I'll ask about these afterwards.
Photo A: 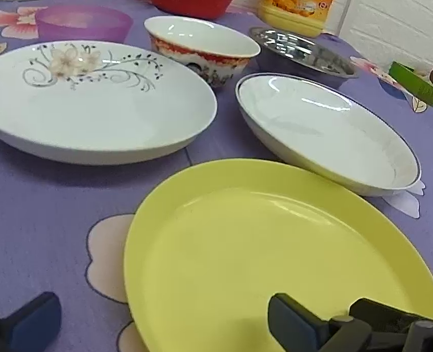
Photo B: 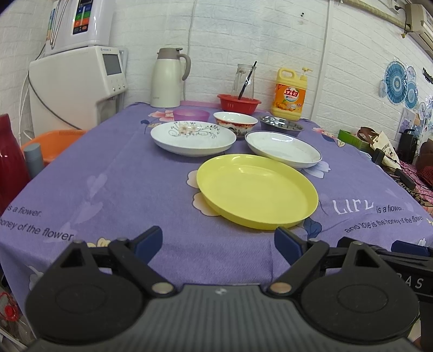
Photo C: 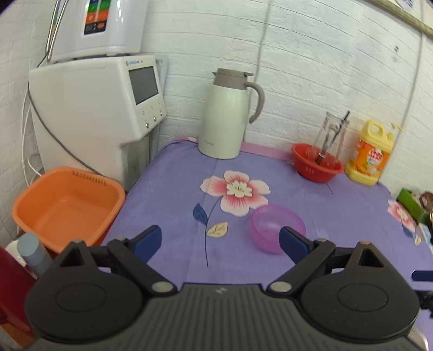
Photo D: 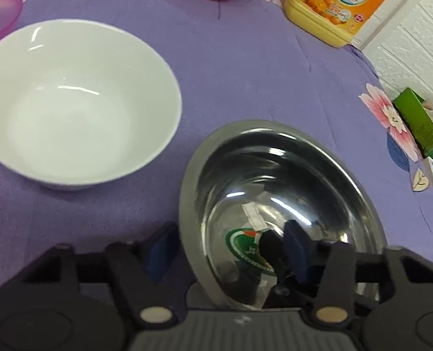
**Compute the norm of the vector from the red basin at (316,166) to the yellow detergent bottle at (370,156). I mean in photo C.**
It comes to 26.7 cm.

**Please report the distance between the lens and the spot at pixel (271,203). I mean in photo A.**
Maybe 24.2 cm.

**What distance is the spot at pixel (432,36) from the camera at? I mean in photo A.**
98.2 cm from the camera.

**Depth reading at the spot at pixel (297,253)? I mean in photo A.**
I'd say 21.4 cm.

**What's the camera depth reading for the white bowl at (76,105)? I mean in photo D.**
Looks like 17.0 cm.

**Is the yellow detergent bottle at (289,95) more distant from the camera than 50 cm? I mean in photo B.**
Yes.

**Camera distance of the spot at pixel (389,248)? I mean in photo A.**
About 22.6 cm from the camera.

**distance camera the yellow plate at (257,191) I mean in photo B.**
The depth is 30.3 cm.

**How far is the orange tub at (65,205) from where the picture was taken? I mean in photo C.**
It's about 52.1 cm away.

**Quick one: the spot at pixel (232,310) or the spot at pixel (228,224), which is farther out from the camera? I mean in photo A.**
The spot at pixel (228,224).

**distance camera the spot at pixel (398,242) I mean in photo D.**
It's roughly 26.1 cm from the lens.

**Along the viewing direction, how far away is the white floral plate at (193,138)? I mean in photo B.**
Depth: 45.5 cm.

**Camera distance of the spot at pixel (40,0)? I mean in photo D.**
The depth is 22.2 cm.

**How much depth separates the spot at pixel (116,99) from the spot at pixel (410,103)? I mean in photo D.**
Roughly 52.0 cm.

